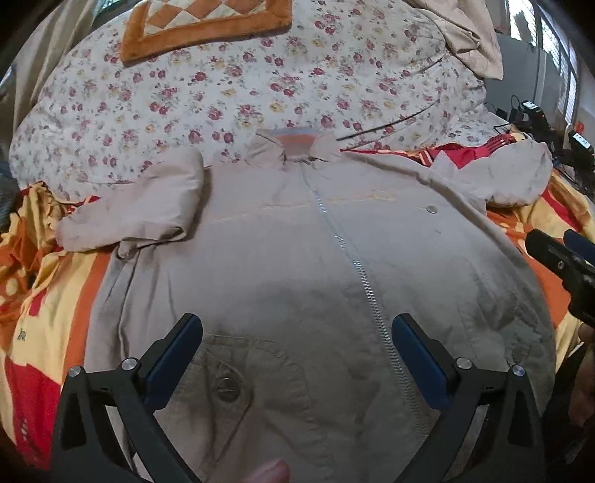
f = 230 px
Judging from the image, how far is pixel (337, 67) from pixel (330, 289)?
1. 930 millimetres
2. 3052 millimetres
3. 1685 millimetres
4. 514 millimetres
4
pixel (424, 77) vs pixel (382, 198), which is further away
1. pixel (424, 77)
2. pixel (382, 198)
1
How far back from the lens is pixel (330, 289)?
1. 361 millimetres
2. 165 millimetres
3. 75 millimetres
2
